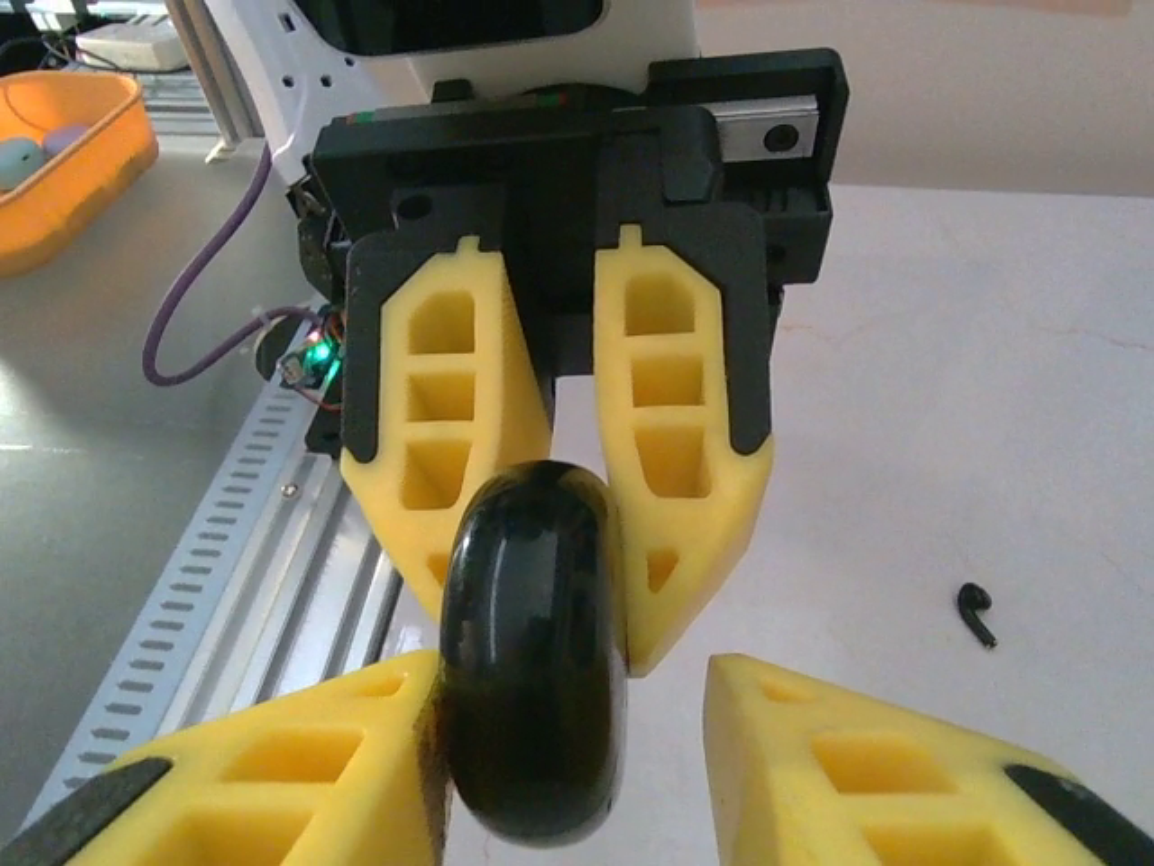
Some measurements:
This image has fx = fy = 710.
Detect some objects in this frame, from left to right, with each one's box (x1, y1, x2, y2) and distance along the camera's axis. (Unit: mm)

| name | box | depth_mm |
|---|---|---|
| orange plastic basket | [0, 70, 159, 276] | 556 |
| purple ball | [43, 124, 88, 159] | 675 |
| white power adapter | [76, 14, 188, 72] | 805 |
| black wireless earbud | [957, 583, 997, 650] | 352 |

